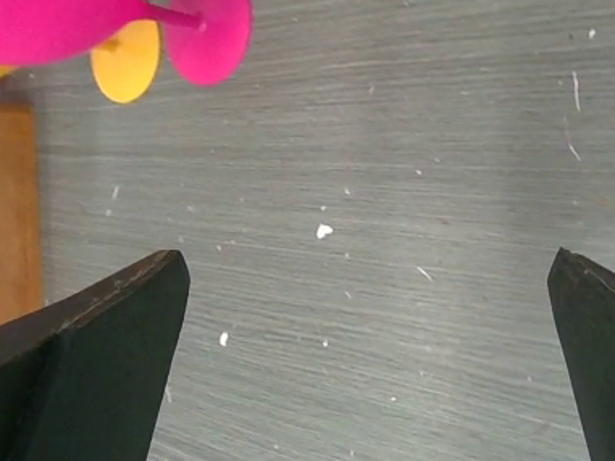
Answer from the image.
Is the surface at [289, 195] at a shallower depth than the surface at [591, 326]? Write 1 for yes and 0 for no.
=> 0
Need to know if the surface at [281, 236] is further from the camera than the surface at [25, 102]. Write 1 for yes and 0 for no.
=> 0
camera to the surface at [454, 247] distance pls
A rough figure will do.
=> about 30cm
